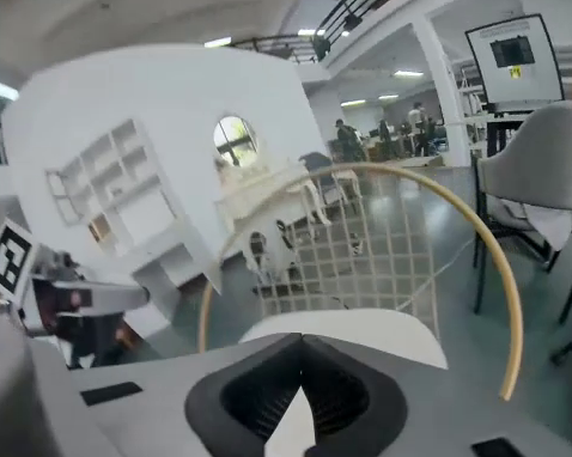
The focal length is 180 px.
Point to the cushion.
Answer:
(384, 333)

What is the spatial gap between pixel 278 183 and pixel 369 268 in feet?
3.639

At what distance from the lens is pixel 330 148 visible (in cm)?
477.0

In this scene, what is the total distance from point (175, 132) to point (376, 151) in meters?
5.141

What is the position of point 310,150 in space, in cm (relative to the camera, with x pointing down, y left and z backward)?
(-97.2, -29.0, -216.7)

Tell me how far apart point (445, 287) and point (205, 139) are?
7.579 ft

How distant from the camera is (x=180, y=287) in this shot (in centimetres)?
200.1

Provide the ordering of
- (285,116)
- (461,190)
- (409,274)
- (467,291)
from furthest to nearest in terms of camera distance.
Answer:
1. (285,116)
2. (461,190)
3. (409,274)
4. (467,291)

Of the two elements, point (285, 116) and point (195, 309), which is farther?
point (285, 116)

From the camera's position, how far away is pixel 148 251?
4.299 ft

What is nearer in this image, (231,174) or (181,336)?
(181,336)

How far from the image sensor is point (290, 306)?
1.067 meters

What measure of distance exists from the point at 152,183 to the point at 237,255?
1.266 m

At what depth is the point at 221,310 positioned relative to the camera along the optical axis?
1329 millimetres

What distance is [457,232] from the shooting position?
0.973m

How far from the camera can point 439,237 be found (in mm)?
1027

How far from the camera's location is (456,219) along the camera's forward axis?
3.604 feet

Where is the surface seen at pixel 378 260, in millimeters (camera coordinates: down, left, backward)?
(215, -648, -1160)
